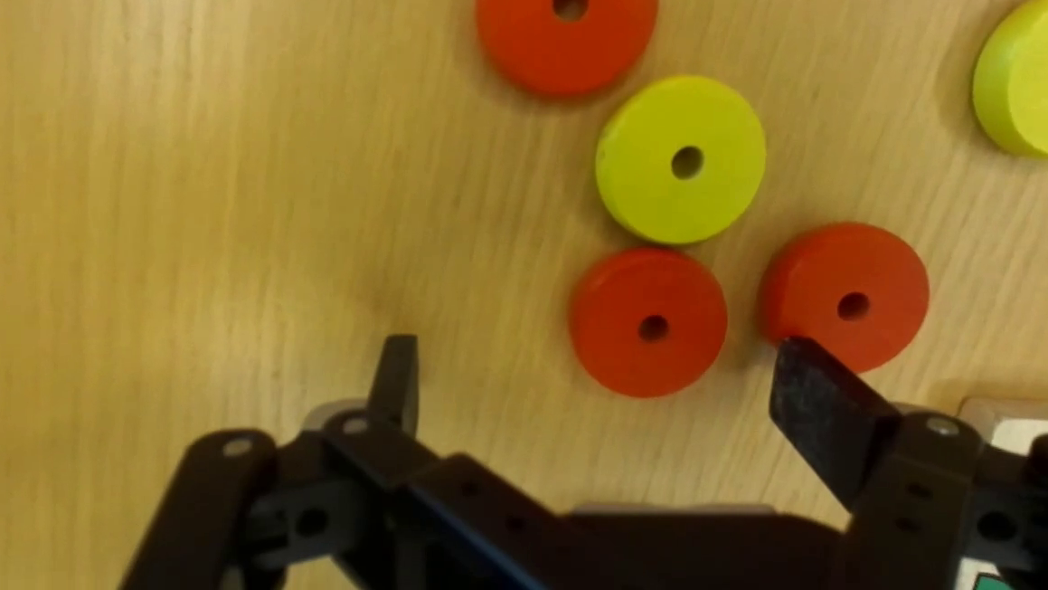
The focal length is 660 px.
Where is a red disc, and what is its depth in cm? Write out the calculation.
Position in the image: (845, 283)
Edge pixels: (771, 265), (922, 320)
Apparent size = √((922 − 771)² + (320 − 265)²) = 161 px
Physical size ≈ 3.8 cm
Depth = focal length × physical size ÷ apparent size = 660 × 3.8 ÷ 161 = 15.6 cm
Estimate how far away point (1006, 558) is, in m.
0.113
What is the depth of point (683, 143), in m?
0.142
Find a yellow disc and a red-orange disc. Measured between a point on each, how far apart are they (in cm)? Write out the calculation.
Yellow disc: pixel (680, 166), depth ≈ 14.7 cm
Red-orange disc: pixel (647, 310), depth ≈ 15.4 cm
Difference in the image plane ≈ 3.3 cm
Depth difference = 15.4 − 14.7 = 0.7 cm
Straight-line distance = √(difference in the image plane² + depth difference²) = √(3.3² + 0.7²) = 3.4 cm
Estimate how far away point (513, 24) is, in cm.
13.2
